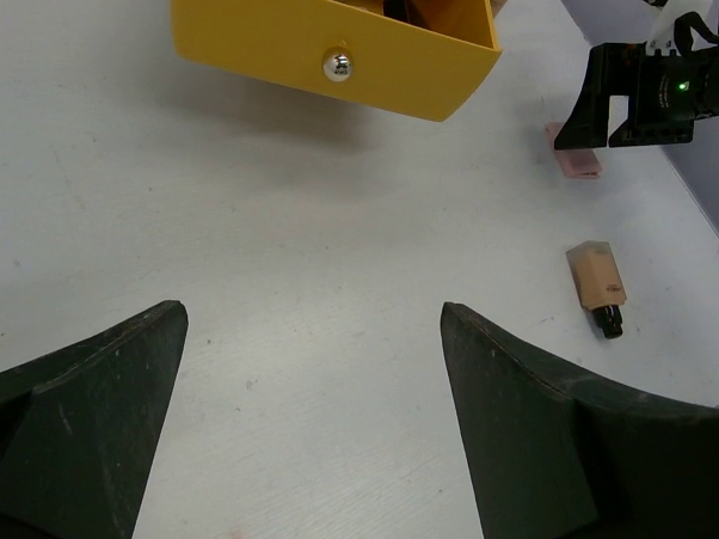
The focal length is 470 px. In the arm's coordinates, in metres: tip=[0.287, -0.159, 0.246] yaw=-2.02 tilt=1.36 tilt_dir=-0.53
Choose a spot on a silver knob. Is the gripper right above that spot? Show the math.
Silver knob: at (338, 65)
Where the gripper would land: (218, 413)
Gap right in the picture: about 0.039 m
Gap up in the picture: about 0.210 m
Picture right, in the arm's axes = (cos(yaw), sin(yaw)) = (cos(-2.02), sin(-2.02)) = (-0.434, -0.901)
Picture up, in the arm's axes = (-sin(yaw), cos(yaw)) = (0.901, -0.434)
Move = gap right * picture right + gap up * picture up = 0.039 * (-0.434, -0.901) + 0.210 * (0.901, -0.434) = (0.172, -0.126) m
New position = tip + move = (0.287, -0.159) + (0.172, -0.126) = (0.459, -0.285) m
Distance to move = sqrt(0.172^2 + (-0.126)^2) = 0.213 m
Lined up (within 0.02 m)? 0.213 >= 0.02, so no
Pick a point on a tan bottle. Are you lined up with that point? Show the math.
Tan bottle: at (592, 264)
Where the gripper would land: (218, 413)
Gap right in the picture: about 0.361 m
Gap up in the picture: about 0.161 m
Picture right, in the arm's axes = (cos(yaw), sin(yaw)) = (cos(-2.02), sin(-2.02)) = (-0.434, -0.901)
Picture up, in the arm's axes = (-sin(yaw), cos(yaw)) = (0.901, -0.434)
Move = gap right * picture right + gap up * picture up = 0.361 * (-0.434, -0.901) + 0.161 * (0.901, -0.434) = (-0.012, -0.395) m
New position = tip + move = (0.287, -0.159) + (-0.012, -0.395) = (0.275, -0.554) m
Distance to move = sqrt((-0.012)^2 + (-0.395)^2) = 0.395 m
Lined up (within 0.02 m)? 0.395 >= 0.02, so no
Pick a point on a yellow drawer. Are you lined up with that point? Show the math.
Yellow drawer: at (245, 23)
Where the gripper would land: (218, 413)
Gap right in the picture: about -0.027 m, ignoring height (the point only appears right of the landing spot because of the viewpoint)
Gap up in the picture: about 0.222 m
Picture right, in the arm's axes = (cos(yaw), sin(yaw)) = (cos(-2.02), sin(-2.02)) = (-0.434, -0.901)
Picture up, in the arm's axes = (-sin(yaw), cos(yaw)) = (0.901, -0.434)
Move = gap right * picture right + gap up * picture up = -0.027 * (-0.434, -0.901) + 0.222 * (0.901, -0.434) = (0.212, -0.072) m
New position = tip + move = (0.287, -0.159) + (0.212, -0.072) = (0.499, -0.231) m
Distance to move = sqrt(0.212^2 + (-0.072)^2) = 0.224 m
Lined up (within 0.02 m)? 0.224 >= 0.02, so no
